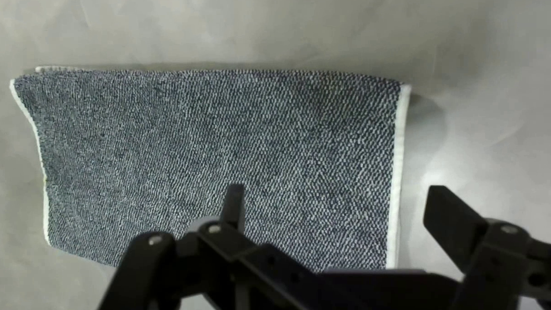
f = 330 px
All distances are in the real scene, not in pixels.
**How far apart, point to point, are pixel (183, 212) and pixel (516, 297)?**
I get 31.6 centimetres.

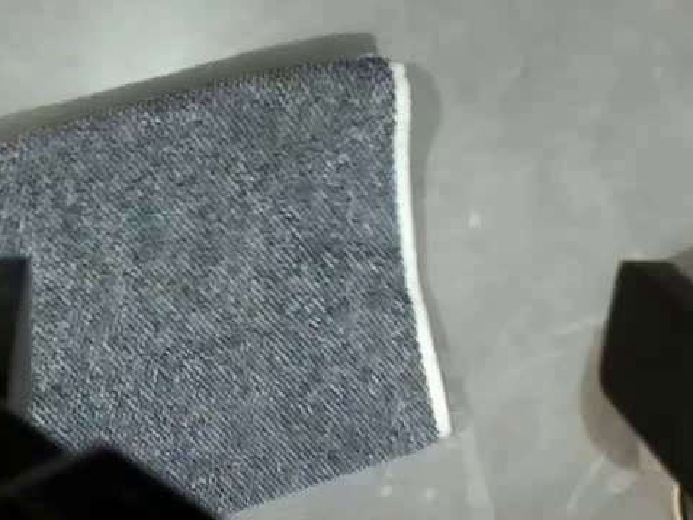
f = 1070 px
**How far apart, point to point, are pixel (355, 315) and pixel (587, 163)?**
I get 16.1 centimetres.

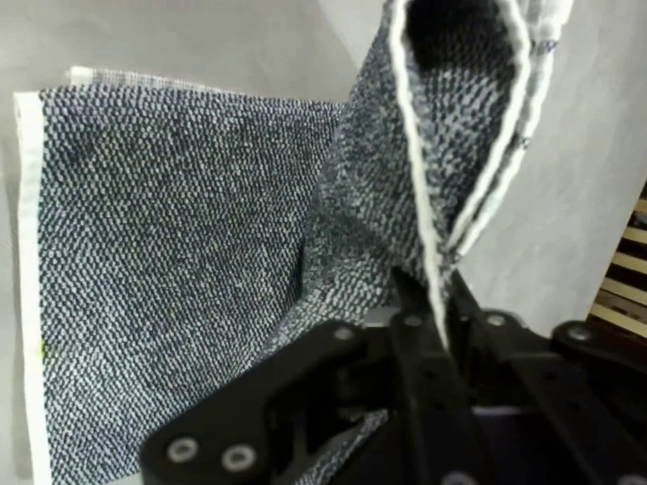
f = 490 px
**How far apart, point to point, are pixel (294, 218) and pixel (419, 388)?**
I get 22.9 centimetres.

